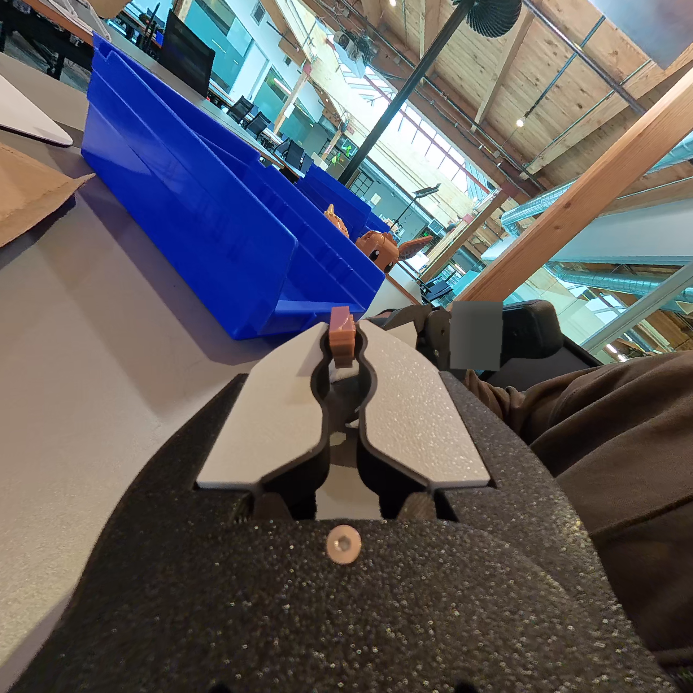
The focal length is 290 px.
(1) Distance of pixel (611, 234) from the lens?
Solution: 147.2 inches
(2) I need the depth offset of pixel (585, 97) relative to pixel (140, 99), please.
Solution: 120.6 inches
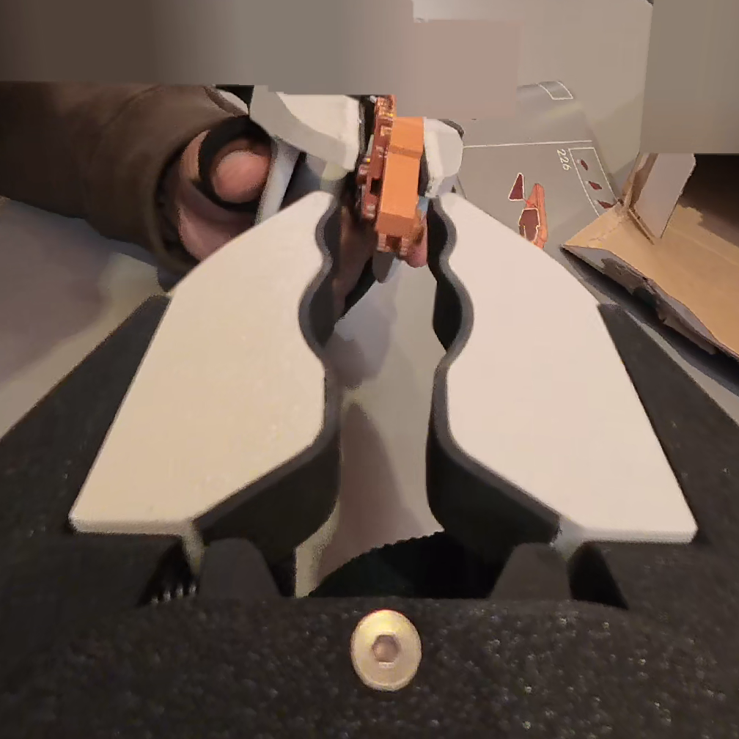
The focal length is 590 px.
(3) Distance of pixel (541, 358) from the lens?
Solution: 3.4 inches
